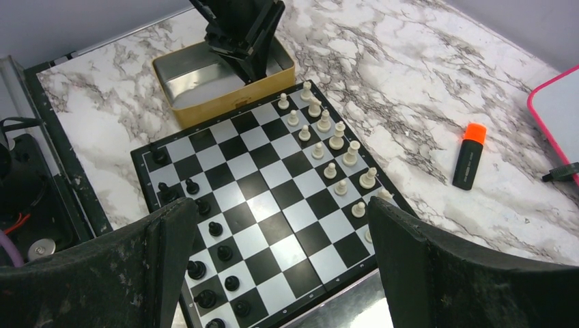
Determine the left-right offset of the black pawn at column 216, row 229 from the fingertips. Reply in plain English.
Taken left-right from the claw, the black pawn at column 216, row 229 is located 79 mm left.
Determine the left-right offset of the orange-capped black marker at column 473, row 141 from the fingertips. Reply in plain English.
Taken left-right from the claw, the orange-capped black marker at column 473, row 141 is located 259 mm right.
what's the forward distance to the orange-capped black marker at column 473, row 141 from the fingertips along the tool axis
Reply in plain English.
The orange-capped black marker at column 473, row 141 lies ahead of the gripper tips, along the gripper axis, by 206 mm.
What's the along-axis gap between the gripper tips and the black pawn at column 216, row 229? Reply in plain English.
The approach depth from the fingertips to the black pawn at column 216, row 229 is about 79 mm.
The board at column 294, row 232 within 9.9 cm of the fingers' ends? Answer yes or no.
No.
